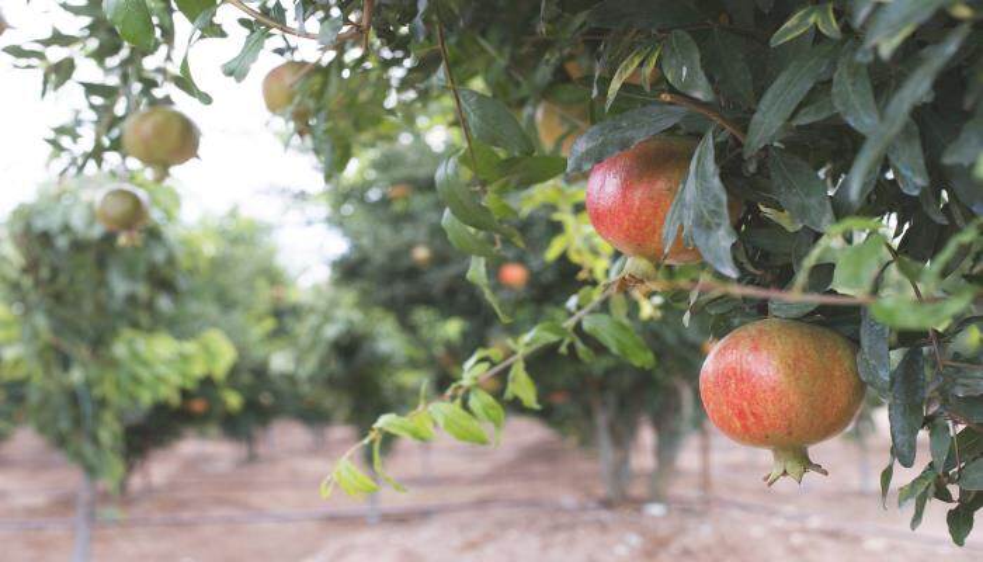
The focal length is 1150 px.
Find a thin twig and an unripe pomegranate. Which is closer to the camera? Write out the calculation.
Thin twig: at (759, 291), depth ≈ 49.8 cm
Unripe pomegranate: at (782, 389), depth ≈ 64.5 cm
Compare the depths: 49.8 < 64.5
Answer: thin twig
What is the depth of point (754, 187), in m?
0.664
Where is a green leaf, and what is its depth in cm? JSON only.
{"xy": [899, 113], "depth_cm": 48.3}
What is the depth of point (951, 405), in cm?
65.9
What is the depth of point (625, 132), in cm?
65.2
